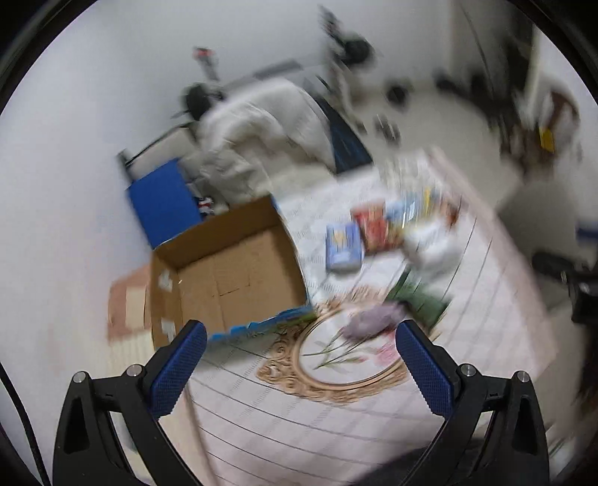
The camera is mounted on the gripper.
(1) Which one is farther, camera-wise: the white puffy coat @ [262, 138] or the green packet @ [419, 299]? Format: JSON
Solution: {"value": "white puffy coat"}
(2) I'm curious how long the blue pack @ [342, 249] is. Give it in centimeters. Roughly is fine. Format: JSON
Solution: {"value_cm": 11}
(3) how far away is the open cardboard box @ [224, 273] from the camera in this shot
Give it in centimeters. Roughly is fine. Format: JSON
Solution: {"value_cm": 53}
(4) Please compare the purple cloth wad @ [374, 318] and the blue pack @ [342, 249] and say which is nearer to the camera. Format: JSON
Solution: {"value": "purple cloth wad"}
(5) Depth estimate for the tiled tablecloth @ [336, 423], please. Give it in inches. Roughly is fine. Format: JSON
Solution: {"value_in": 13}
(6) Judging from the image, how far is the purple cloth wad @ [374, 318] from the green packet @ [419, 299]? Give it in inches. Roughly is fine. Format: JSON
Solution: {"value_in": 4}
